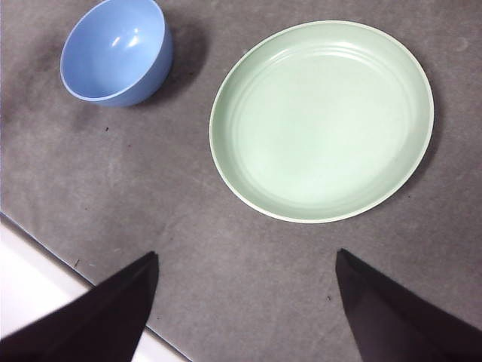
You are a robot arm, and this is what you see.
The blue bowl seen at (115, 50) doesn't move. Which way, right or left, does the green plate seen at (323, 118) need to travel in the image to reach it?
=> Left.
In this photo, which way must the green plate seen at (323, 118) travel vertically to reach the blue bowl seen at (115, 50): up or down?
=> Up.
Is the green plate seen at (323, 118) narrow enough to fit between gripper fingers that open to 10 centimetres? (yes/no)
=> No.
